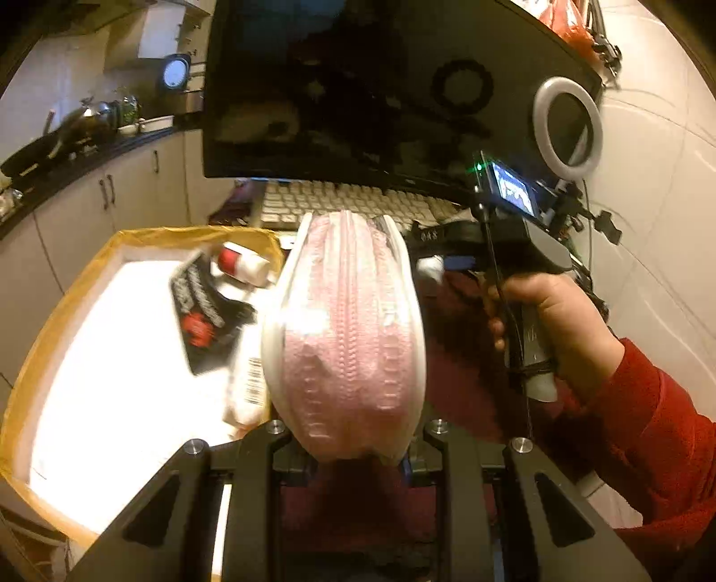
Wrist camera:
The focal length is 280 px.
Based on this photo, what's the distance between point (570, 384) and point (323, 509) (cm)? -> 20
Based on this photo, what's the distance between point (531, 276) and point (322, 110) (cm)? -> 36
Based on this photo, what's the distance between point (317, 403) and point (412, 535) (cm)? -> 15
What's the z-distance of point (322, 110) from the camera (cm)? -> 34
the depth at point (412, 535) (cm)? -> 13
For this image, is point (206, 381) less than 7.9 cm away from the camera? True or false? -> False
